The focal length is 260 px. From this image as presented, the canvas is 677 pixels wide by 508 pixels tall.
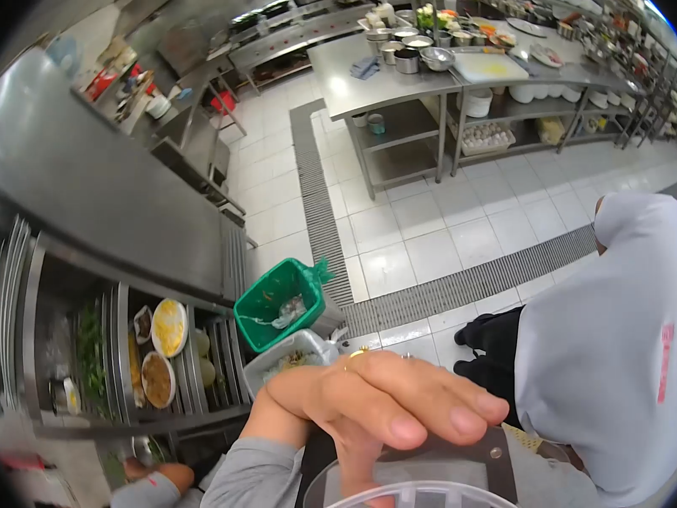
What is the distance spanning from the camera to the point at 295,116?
2.298m

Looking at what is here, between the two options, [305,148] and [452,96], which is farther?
[305,148]

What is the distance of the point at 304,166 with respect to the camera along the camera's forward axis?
6.743 feet

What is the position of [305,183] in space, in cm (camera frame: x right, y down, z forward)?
(-25.9, -55.3, 199.6)

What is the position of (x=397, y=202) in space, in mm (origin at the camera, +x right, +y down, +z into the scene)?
(396, -347, 1713)

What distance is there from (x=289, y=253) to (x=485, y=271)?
1.317m

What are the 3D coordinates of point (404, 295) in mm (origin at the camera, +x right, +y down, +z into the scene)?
(392, 248, 1508)

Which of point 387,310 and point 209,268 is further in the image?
point 387,310

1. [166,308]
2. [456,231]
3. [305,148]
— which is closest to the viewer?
[166,308]

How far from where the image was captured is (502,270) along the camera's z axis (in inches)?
56.14

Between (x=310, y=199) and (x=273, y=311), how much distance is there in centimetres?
93.5

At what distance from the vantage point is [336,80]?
2.336m

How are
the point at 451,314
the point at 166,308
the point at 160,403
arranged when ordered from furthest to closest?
the point at 451,314
the point at 166,308
the point at 160,403

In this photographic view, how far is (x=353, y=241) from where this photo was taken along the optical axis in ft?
5.664

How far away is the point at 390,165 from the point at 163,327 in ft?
5.455

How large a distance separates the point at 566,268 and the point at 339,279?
5.184 feet

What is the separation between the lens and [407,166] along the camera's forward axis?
1.712 meters

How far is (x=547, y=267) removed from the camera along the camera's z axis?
129.8 cm

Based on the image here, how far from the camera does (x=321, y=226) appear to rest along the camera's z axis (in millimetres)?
1822

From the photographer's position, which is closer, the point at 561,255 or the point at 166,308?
the point at 166,308

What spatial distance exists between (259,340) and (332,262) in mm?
768

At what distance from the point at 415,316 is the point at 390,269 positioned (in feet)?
1.084

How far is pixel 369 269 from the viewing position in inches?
63.92
